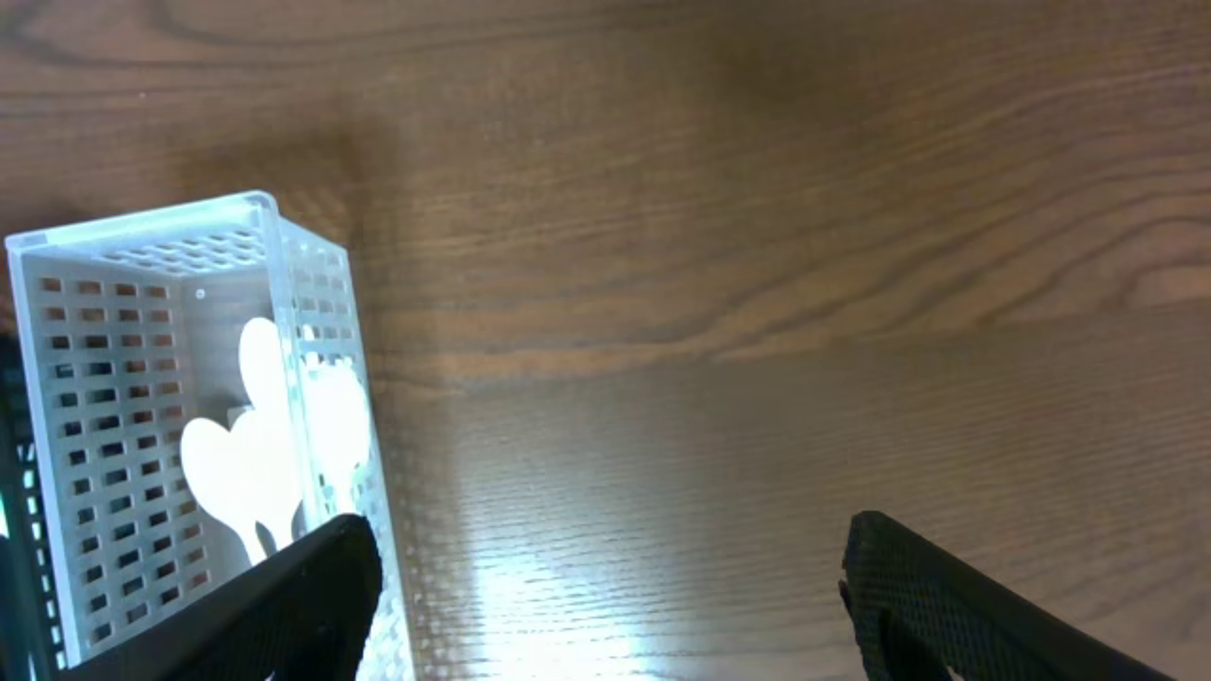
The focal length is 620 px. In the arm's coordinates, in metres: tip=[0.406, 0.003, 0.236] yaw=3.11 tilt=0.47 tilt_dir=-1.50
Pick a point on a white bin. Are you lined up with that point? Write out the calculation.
White bin: pixel (140, 286)
Going straight down, the gripper lands at: (623, 417)
Offset right in the picture: about -0.259 m
Offset up in the picture: about 0.069 m
Picture right, in the arm's axes = (cos(yaw), sin(yaw)) = (cos(3.11), sin(3.11)) = (-1.000, 0.032)
Picture up, in the arm's axes = (-sin(yaw), cos(yaw)) = (-0.032, -1.000)
Move = offset right * picture right + offset up * picture up = -0.259 * (-1.000, 0.032) + 0.069 * (-0.032, -1.000) = (0.257, -0.077) m
Goal = tip + move = (0.406, 0.003) + (0.257, -0.077) = (0.663, -0.074) m
Distance to move = sqrt(0.257^2 + (-0.077)^2) = 0.268 m
Lined up (within 0.02 m)? 0.268 >= 0.02, so no
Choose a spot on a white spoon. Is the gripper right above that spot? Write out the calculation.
White spoon: pixel (220, 490)
Going straight down, the gripper lands at: (623, 417)
Offset right in the picture: about -0.222 m
Offset up in the picture: about -0.042 m
Picture right, in the arm's axes = (cos(yaw), sin(yaw)) = (cos(3.11), sin(3.11)) = (-1.000, 0.032)
Picture up, in the arm's axes = (-sin(yaw), cos(yaw)) = (-0.032, -1.000)
Move = offset right * picture right + offset up * picture up = -0.222 * (-1.000, 0.032) + (-0.042) * (-0.032, -1.000) = (0.223, 0.035) m
Goal = tip + move = (0.406, 0.003) + (0.223, 0.035) = (0.629, 0.038) m
Distance to move = sqrt(0.223^2 + 0.035^2) = 0.226 m
Lined up (within 0.02 m)? 0.226 >= 0.02, so no
